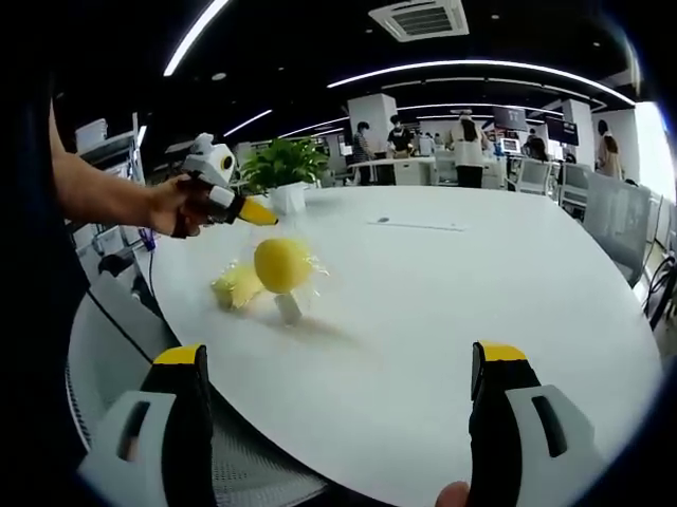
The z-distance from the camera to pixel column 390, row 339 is 25.2 cm.
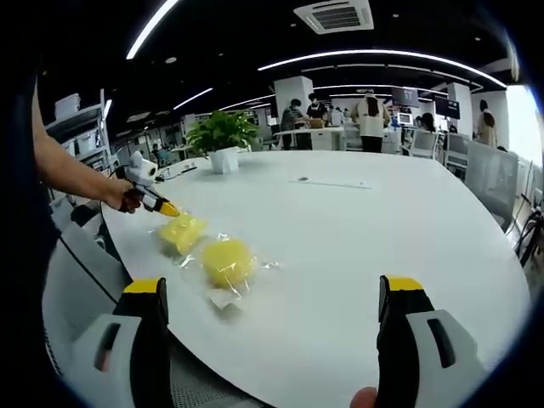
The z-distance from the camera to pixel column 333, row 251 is 29.2 cm.
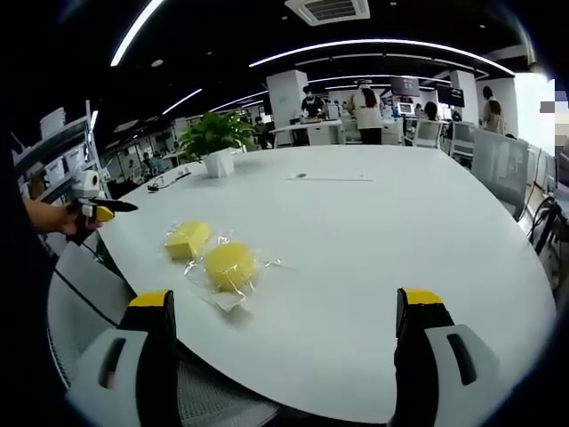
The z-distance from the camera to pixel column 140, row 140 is 447.0 cm.
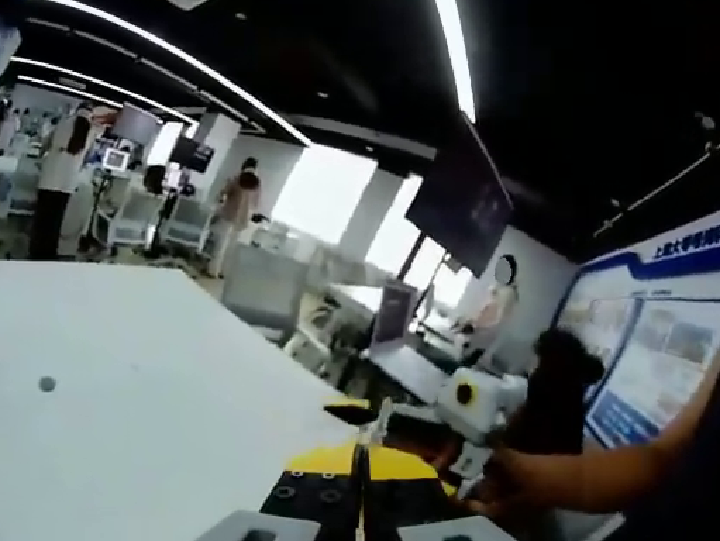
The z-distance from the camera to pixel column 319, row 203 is 514.8 cm.
